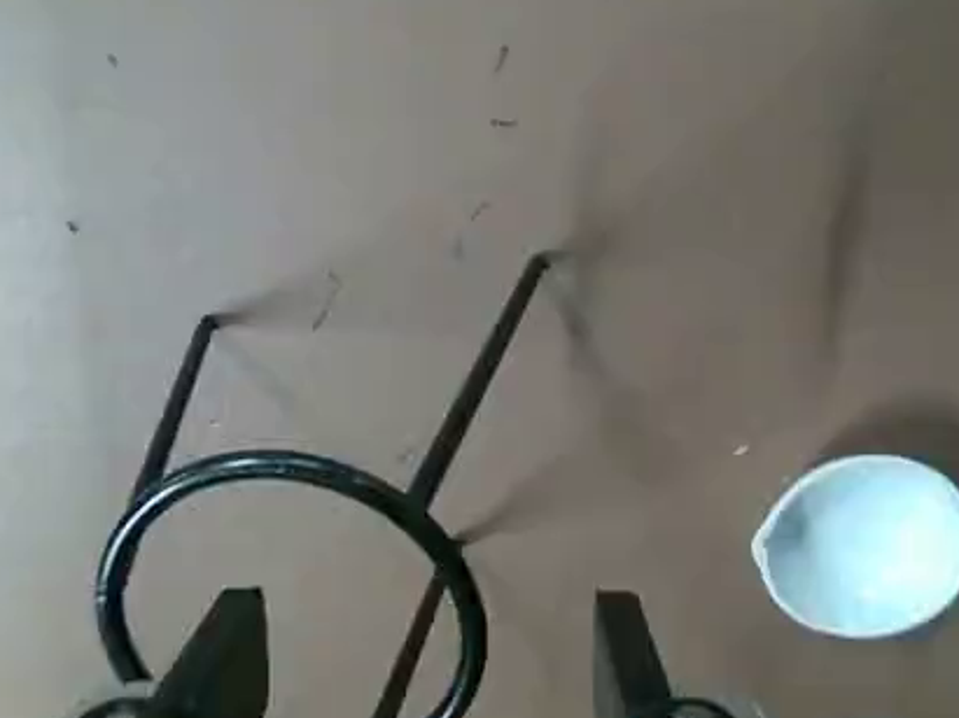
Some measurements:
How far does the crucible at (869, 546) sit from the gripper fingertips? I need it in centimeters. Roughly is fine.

approx. 20 centimetres

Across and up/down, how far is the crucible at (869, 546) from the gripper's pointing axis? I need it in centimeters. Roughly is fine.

13 centimetres right, then 4 centimetres down

